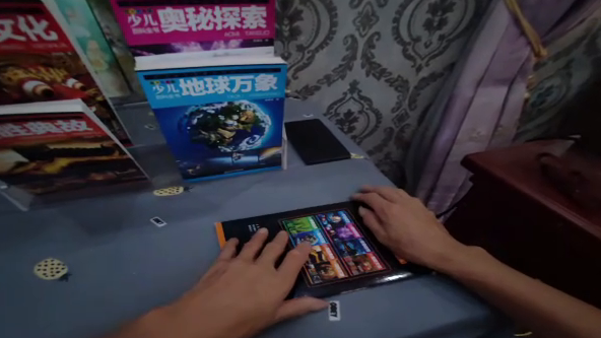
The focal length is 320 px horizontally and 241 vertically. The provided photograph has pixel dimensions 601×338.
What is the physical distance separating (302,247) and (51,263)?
279 mm

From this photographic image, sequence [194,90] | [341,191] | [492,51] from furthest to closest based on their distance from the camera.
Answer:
[492,51], [341,191], [194,90]

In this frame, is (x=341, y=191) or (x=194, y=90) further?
(x=341, y=191)

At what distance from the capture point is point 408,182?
1.151m

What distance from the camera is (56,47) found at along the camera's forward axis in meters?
0.304

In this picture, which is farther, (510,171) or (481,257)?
(510,171)

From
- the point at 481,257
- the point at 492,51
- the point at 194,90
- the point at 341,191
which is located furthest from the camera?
the point at 492,51

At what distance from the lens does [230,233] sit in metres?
0.358

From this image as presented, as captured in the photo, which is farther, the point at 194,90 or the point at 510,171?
the point at 510,171

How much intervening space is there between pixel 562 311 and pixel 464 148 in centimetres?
78.6

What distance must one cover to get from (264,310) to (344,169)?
11.74 inches

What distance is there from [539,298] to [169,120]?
0.422 metres

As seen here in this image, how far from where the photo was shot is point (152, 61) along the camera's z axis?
0.330 meters

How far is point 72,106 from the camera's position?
0.276 meters

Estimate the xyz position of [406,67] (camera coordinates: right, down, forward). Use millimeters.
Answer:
(255, -319, 842)

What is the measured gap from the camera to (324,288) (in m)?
0.298

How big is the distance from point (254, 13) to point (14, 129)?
26.6cm

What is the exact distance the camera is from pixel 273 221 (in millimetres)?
381

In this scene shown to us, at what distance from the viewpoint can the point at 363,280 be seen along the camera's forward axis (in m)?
0.308

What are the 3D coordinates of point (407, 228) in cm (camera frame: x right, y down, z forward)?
(11.0, 8.3, 32.7)

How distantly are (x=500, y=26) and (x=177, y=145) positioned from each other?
0.794m

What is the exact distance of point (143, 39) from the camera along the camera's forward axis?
0.326 m

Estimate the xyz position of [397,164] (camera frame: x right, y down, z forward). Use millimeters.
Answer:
(326, -15, 1113)
